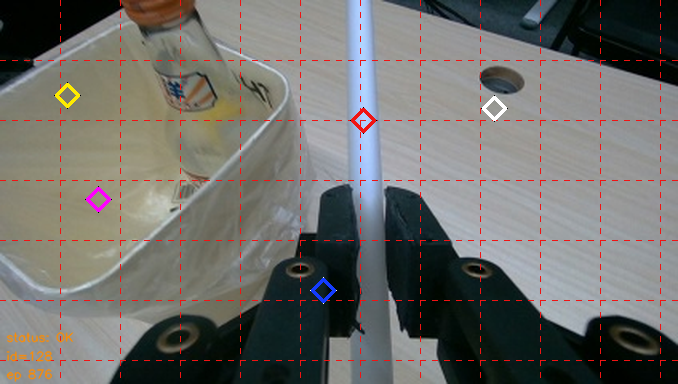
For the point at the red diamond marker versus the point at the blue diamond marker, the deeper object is the point at the red diamond marker.
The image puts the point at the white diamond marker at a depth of 37.6 cm.
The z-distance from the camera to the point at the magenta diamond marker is 27.8 cm.
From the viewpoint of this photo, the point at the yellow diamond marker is 23.4 cm away.
